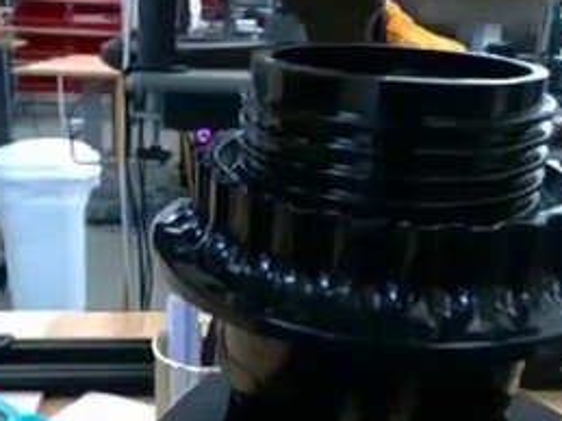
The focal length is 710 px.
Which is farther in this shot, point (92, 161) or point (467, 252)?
point (92, 161)

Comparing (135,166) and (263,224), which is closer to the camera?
(263,224)

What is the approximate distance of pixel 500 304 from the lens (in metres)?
0.073

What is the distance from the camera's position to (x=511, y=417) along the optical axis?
0.085m

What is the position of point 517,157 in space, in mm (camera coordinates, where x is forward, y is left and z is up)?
(76, -25, 6)

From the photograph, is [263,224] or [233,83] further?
[233,83]

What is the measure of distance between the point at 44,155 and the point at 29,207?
201mm

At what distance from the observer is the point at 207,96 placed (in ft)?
2.893

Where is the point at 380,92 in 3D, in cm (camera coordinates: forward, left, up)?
(7.2, -1.0, 1.2)

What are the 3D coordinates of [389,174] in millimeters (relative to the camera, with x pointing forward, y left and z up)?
(73, -11, 4)

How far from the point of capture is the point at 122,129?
0.936 metres

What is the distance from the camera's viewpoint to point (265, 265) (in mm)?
76

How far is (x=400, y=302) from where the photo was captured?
0.234 feet

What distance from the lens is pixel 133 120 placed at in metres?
0.928

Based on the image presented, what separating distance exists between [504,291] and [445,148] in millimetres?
16

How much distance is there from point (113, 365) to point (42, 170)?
1.832 m

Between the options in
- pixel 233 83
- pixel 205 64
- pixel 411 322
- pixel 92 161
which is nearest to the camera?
pixel 411 322

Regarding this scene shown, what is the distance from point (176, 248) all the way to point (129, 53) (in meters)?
0.884

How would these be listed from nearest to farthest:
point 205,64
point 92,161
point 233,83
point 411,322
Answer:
point 411,322 < point 233,83 < point 205,64 < point 92,161

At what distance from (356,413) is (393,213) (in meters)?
0.023

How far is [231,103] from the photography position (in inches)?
34.81

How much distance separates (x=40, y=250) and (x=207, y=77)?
1.652m

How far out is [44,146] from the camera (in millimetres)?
2473
